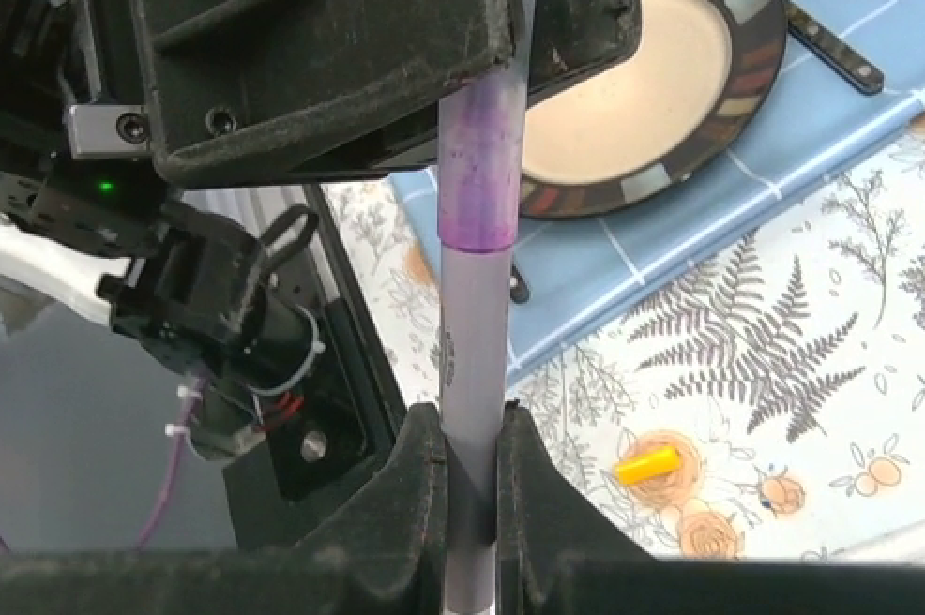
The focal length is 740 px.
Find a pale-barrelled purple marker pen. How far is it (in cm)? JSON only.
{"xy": [481, 117], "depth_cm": 10.0}
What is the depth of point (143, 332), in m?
0.390
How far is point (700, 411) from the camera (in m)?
0.368
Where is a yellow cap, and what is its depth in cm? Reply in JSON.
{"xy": [661, 460], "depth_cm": 35.8}
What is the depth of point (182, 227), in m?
0.394
